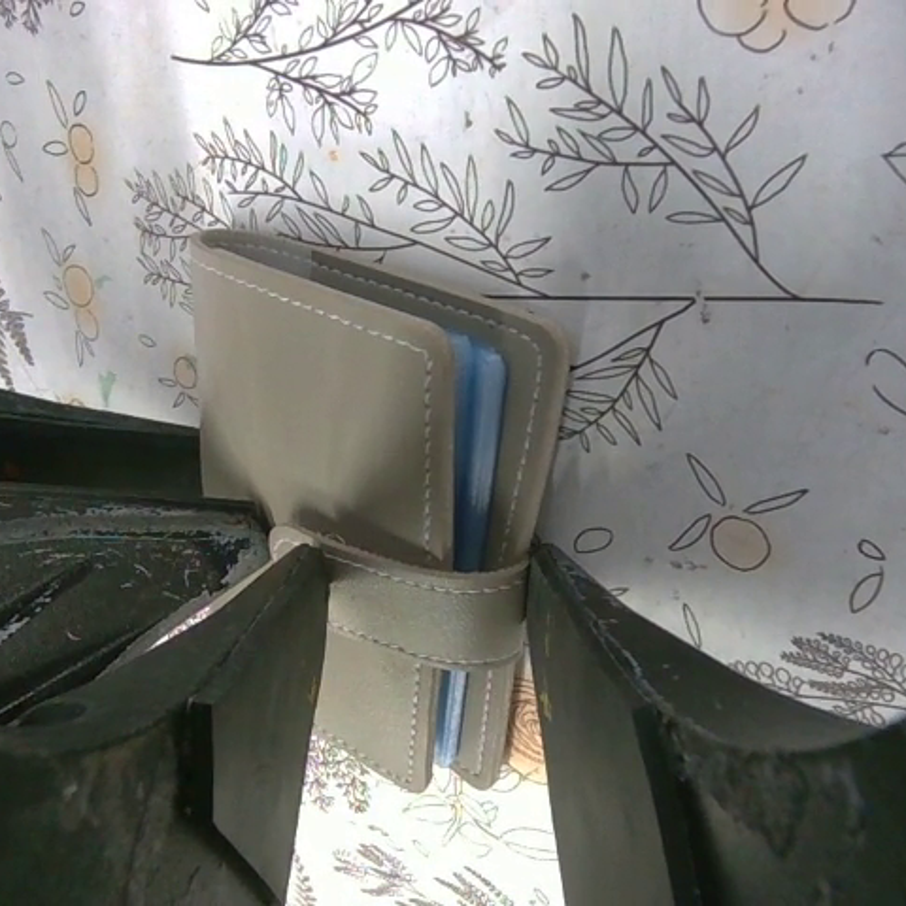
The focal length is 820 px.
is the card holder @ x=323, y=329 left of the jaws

yes

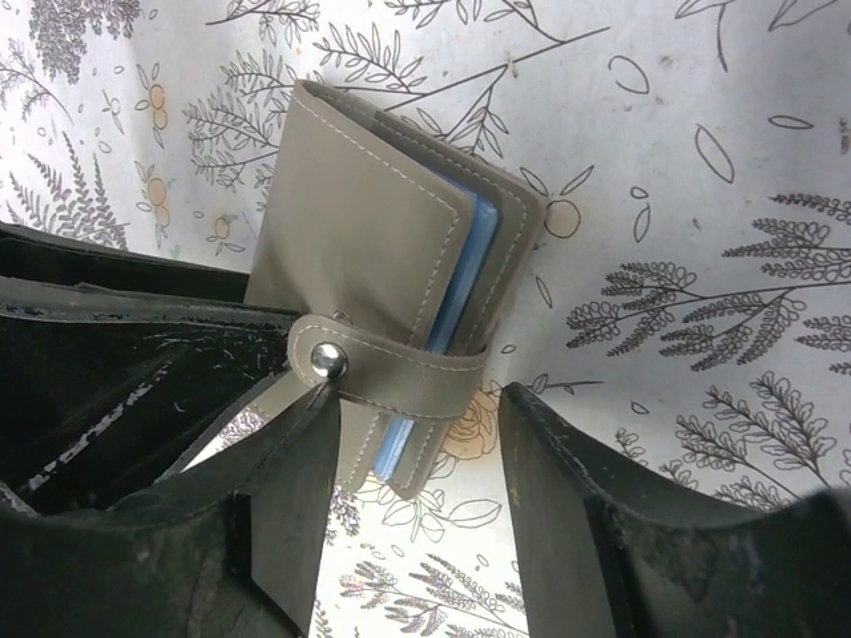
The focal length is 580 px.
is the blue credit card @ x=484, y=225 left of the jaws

no

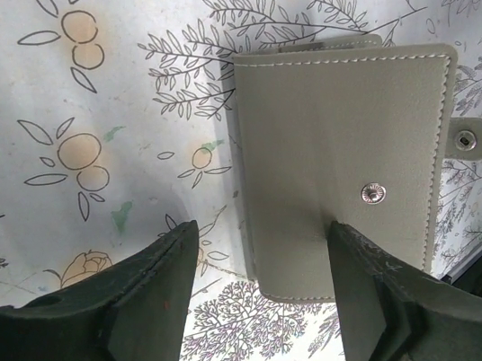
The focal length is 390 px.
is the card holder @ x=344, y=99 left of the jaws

no

